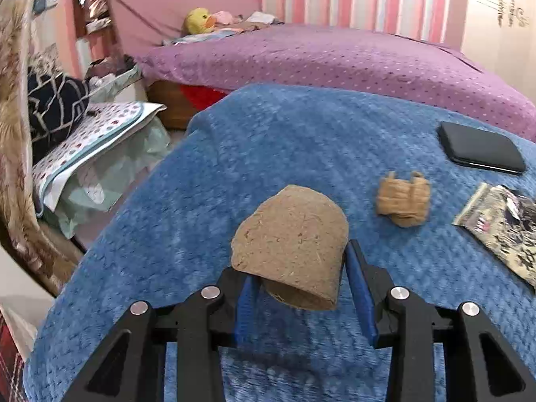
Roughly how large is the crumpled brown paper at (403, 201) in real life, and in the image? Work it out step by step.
True size ≈ 4.0 cm
Edges: (403, 179), (403, 227)
Size in pixels = 227 - 179 = 48 px
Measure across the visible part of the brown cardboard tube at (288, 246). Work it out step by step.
True size ≈ 5.8 cm
Edges: (278, 298), (300, 186)
Size in pixels = √((300 - 278)² + (298 - 186)²) = 114 px
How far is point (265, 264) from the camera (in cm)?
9.4
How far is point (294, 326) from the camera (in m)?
0.135
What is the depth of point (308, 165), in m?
0.252
